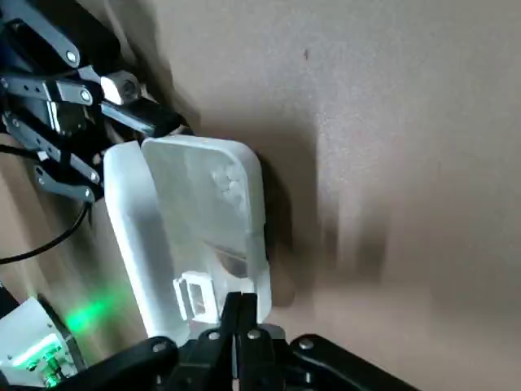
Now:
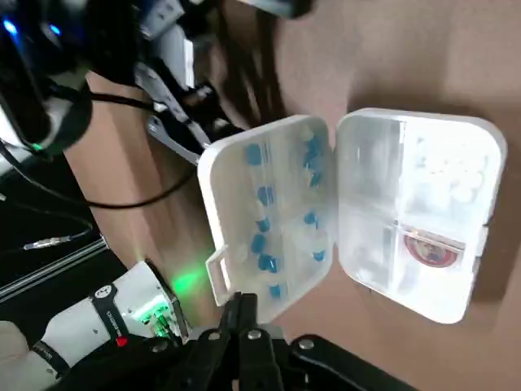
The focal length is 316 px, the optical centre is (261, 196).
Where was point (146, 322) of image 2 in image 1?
[32, 369]
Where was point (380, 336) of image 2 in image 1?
hidden
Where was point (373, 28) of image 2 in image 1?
[169, 66]
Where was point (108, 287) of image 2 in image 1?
out of view
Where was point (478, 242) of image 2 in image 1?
[255, 254]
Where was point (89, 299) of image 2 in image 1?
out of view
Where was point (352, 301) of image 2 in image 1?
hidden
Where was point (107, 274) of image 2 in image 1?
out of view
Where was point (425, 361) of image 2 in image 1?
hidden
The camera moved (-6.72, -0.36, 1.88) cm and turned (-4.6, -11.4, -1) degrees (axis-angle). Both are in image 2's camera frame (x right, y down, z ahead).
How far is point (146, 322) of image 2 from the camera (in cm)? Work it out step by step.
Match in image 1: (32, 369)
Lens distortion: small
With the camera's turn undone = (32, 369) rotated by (4.6, 11.4, 1) degrees = (121, 318)
Disparity in x = 121 − 146 = -25 px
Pixels from centre = 121 − 261 = -140 px
Depth = (focal length × move right − pixels from centre × move ahead) / disparity = (316 × (-6.72) − (-140) × 1.88) / (-25) = (-2123.52 − (-263.2)) / (-25) = -1860.32 / (-25) = 74.4 cm
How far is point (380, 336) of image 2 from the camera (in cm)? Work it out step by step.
Match in image 1: hidden, so can't triangulate
Estimated depth ≈ 23.9 cm
